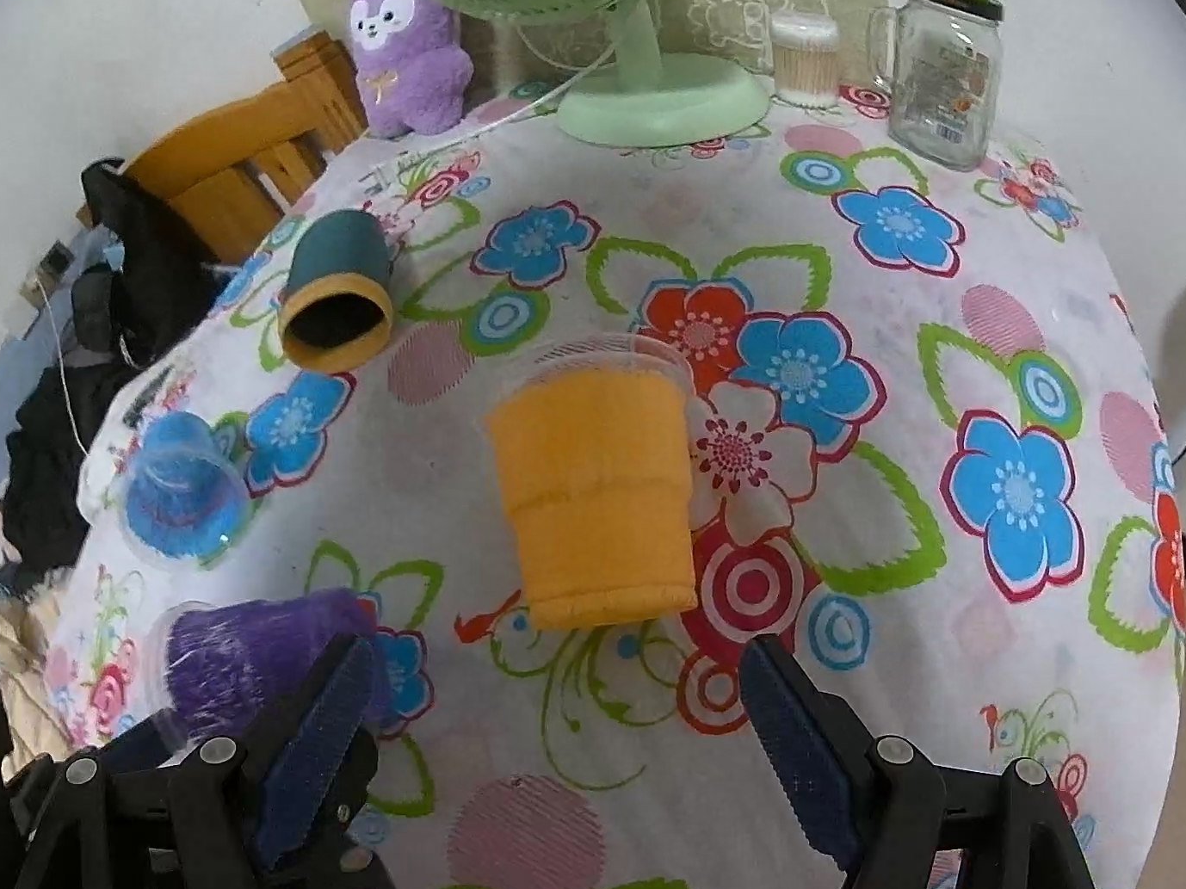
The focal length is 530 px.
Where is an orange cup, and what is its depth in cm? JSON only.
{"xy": [589, 428], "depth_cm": 15.1}
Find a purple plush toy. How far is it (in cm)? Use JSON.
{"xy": [412, 63], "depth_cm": 35.4}
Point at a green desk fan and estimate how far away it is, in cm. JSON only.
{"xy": [685, 101], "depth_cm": 30.4}
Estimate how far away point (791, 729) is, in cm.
8.8
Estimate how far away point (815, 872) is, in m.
0.13
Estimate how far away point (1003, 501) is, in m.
0.16
